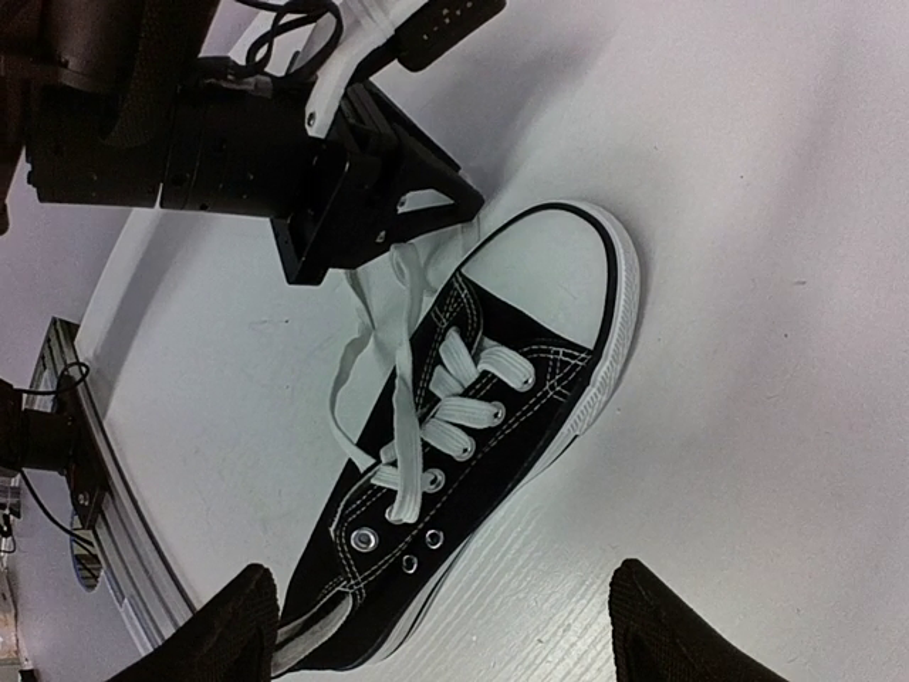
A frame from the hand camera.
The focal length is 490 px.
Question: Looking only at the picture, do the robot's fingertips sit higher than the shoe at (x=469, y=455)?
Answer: No

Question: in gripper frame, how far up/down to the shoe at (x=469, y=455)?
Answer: 1.0 in down

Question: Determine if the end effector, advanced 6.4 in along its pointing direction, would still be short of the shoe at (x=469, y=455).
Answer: No

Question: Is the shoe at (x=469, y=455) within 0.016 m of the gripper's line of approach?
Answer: No

